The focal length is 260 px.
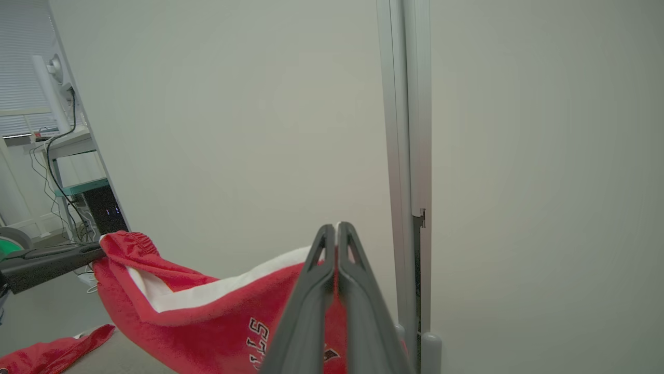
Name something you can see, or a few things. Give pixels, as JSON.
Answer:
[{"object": "red garment", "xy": [196, 322]}]

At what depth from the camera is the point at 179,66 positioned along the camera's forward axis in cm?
58.0

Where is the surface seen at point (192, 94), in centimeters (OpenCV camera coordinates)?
(-32.7, -21.5, 59.8)

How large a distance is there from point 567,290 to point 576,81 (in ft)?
0.961

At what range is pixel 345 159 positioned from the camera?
1.581 ft

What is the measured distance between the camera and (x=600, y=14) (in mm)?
271

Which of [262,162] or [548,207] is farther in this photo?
[262,162]

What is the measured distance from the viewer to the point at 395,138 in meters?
0.432

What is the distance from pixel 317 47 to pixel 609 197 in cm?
47.7

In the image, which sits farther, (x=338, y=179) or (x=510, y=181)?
(x=338, y=179)

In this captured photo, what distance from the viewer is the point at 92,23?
633 millimetres

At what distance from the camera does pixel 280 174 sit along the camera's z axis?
1.848 feet

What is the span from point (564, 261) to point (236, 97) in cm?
65.2

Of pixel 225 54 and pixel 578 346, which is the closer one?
pixel 578 346

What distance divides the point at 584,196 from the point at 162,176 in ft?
3.065

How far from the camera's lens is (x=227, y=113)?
581 mm

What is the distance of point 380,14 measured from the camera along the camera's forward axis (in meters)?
0.383

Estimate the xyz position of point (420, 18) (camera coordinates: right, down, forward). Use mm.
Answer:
(129, -240, 361)
